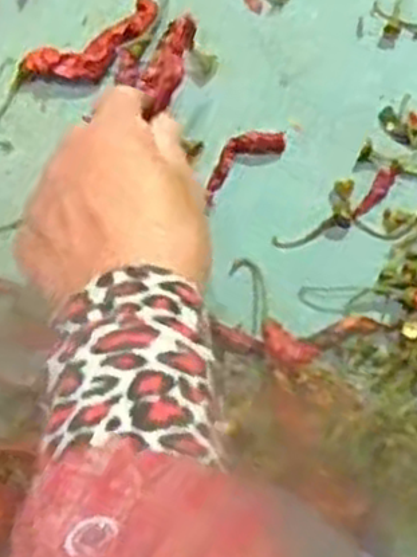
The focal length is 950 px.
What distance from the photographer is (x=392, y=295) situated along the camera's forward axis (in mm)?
457

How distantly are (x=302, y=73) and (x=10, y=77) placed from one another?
154 millimetres

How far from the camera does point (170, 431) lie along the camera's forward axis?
0.286 metres

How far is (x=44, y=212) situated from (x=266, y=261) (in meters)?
0.140

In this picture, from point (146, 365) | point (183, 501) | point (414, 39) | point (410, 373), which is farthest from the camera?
point (414, 39)

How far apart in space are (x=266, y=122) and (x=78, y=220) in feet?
0.568

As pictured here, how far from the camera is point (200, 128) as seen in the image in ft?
1.598

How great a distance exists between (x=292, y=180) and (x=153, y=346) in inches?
7.78

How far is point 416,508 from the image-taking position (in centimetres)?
42.8

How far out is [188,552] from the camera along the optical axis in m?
0.255

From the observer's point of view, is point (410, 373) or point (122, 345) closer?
point (122, 345)

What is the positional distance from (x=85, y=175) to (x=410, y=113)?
20.7cm

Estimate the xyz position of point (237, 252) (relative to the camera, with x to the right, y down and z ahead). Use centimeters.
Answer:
(1.5, -1.3, 46.6)

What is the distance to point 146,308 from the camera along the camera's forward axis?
31.2 cm

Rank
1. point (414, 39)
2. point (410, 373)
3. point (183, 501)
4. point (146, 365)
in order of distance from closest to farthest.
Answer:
point (183, 501), point (146, 365), point (410, 373), point (414, 39)

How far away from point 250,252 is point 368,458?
0.364ft

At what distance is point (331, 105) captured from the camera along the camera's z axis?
0.487 metres

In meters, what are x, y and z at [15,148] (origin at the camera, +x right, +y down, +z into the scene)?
(-0.099, -0.067, 0.489)

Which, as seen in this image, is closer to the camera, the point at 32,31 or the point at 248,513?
the point at 248,513

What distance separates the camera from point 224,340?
1.487ft

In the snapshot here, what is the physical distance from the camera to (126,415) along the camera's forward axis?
11.26 inches

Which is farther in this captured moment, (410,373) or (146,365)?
(410,373)

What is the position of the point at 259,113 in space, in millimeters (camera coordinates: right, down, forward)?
(26, -85, 486)
